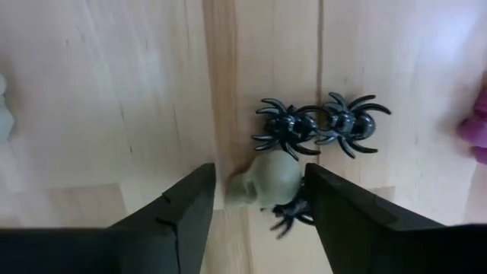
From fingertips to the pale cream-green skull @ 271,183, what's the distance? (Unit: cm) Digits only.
1.3
